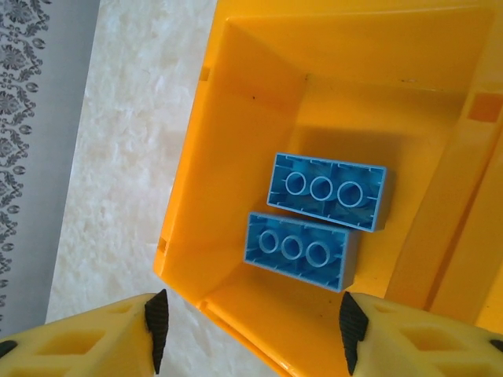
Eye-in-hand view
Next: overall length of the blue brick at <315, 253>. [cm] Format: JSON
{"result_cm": 6.5}

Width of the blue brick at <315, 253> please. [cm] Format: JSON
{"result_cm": 3.1}

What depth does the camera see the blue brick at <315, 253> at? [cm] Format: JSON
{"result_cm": 16.6}

